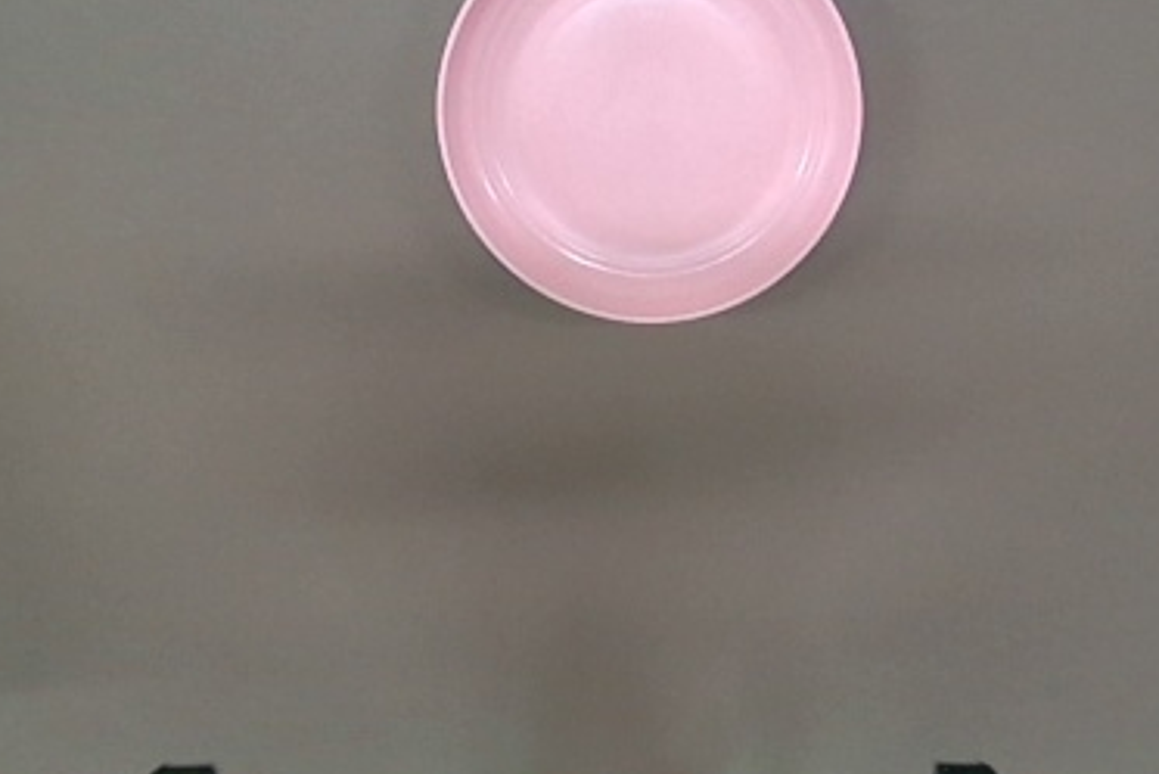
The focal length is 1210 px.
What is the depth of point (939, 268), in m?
0.611
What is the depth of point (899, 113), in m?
0.587
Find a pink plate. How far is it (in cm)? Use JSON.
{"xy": [650, 76], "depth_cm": 57.7}
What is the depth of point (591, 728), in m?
0.692
